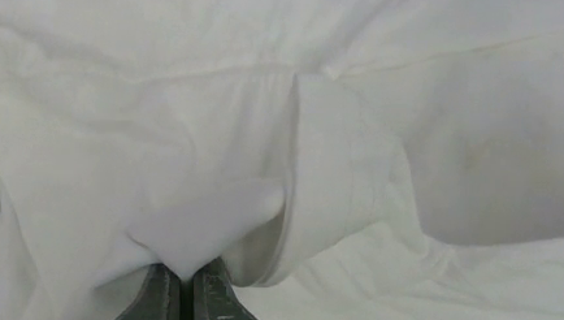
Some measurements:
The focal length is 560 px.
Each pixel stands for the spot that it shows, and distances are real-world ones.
Point (35, 199) to point (173, 189), how far?
7.5 cm
Could you check which is nearer to the camera, point (134, 267) or point (419, 40)?
Point (134, 267)
How far is point (469, 90) from point (423, 91)?
2.0 cm
how far away is point (469, 90) from the camera in this shot
27.5 cm
Point (289, 5) is how far from the camera?
29.3 cm
